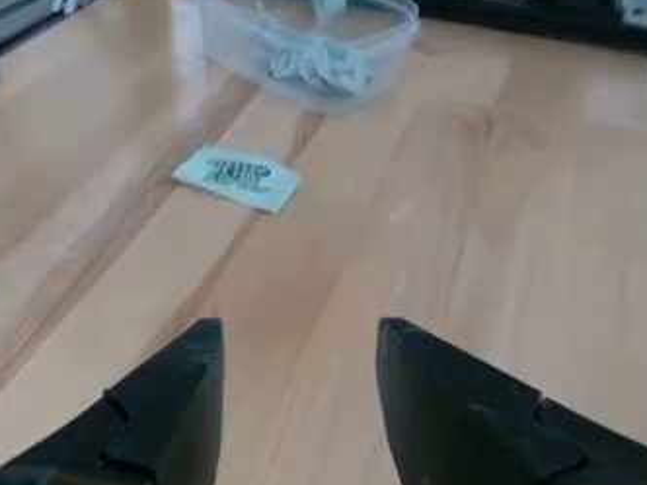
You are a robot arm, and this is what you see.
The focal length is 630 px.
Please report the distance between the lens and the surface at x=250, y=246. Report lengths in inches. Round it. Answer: 11 in.
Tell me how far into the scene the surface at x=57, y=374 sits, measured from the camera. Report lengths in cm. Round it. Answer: 22 cm.
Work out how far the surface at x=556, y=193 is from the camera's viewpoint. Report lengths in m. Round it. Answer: 0.34 m.
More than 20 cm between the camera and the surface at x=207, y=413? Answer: No.
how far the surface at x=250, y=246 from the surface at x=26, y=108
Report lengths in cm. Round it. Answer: 18 cm.
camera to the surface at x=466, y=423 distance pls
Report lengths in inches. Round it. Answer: 3 in.
